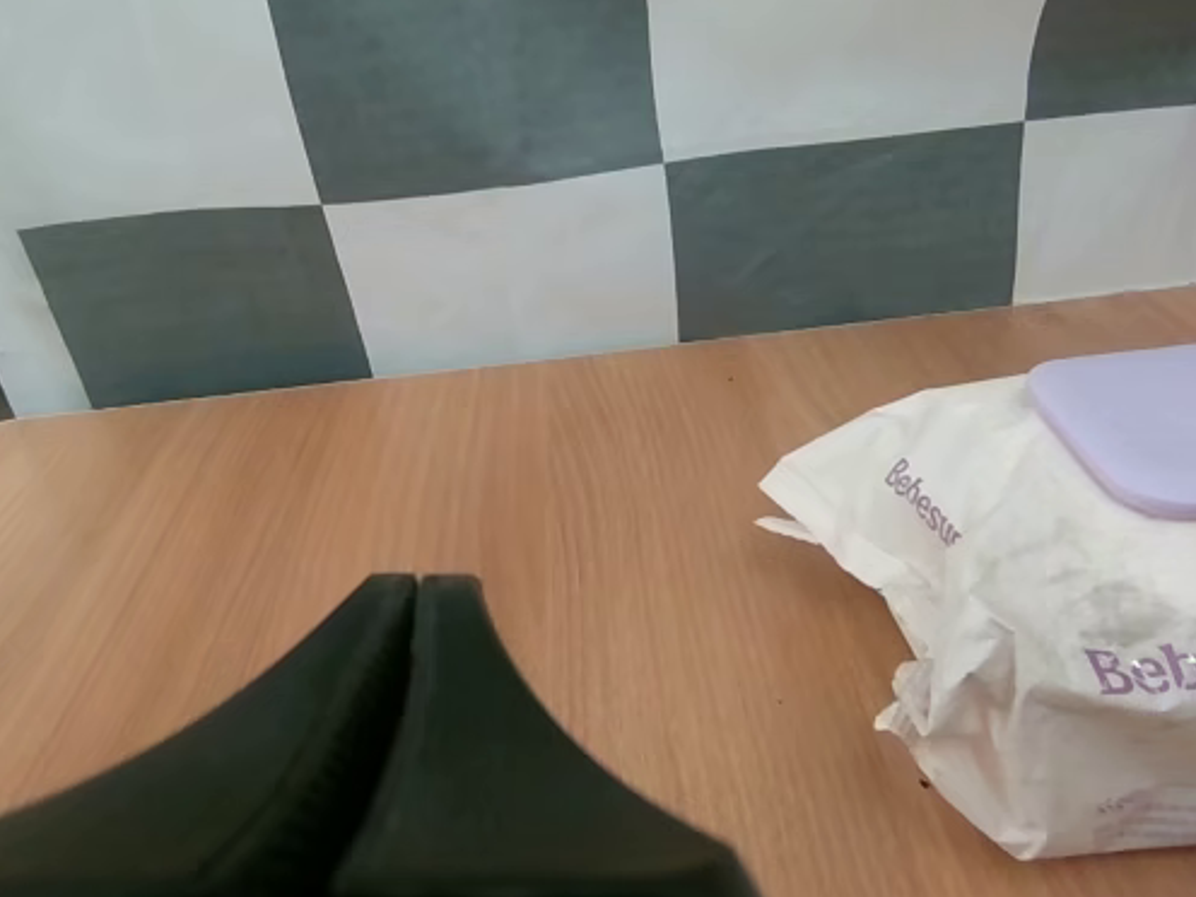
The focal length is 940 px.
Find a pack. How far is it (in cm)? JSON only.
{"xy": [1047, 611], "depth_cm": 20.0}
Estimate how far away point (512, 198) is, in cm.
41.6
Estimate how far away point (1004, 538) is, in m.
0.215
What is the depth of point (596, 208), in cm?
41.8
